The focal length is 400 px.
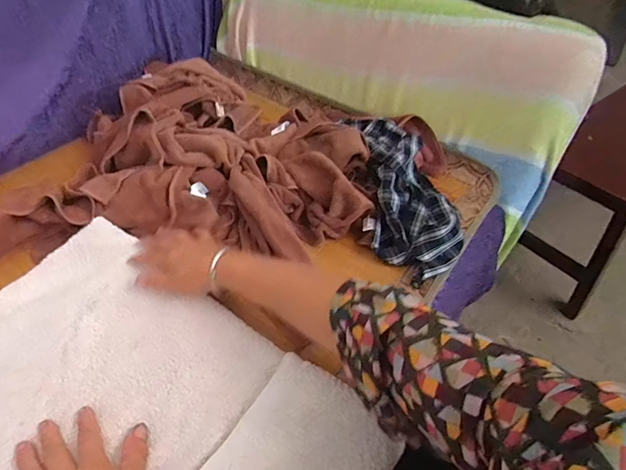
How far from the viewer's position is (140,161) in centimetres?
63.6

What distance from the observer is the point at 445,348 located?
1.021 feet

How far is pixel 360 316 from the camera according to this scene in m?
0.362

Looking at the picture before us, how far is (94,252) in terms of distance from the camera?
0.552 m

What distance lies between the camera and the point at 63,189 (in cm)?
59.6

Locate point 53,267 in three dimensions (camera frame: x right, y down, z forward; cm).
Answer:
(-35.2, 4.5, 53.9)

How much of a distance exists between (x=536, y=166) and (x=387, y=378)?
564mm

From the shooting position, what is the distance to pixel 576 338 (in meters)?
1.023

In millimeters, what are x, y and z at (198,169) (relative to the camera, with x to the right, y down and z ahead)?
(-180, -103, 623)

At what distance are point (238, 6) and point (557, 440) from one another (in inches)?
38.32

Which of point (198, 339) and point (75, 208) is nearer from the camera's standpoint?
point (198, 339)

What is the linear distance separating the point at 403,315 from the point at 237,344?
0.215 meters

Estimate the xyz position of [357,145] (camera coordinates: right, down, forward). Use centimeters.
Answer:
(6.9, -14.1, 62.5)

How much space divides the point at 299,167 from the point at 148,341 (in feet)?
1.098

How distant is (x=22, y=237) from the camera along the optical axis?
0.588 metres

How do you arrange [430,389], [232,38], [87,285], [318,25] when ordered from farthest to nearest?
1. [232,38]
2. [318,25]
3. [87,285]
4. [430,389]

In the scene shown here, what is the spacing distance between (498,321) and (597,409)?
2.951ft

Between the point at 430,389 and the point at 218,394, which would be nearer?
the point at 430,389

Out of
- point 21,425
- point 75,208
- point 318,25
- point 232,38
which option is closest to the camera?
point 21,425

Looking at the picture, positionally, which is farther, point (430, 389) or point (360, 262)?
point (360, 262)

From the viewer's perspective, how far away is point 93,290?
1.723 ft

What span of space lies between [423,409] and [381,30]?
700 mm

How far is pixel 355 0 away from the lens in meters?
0.767
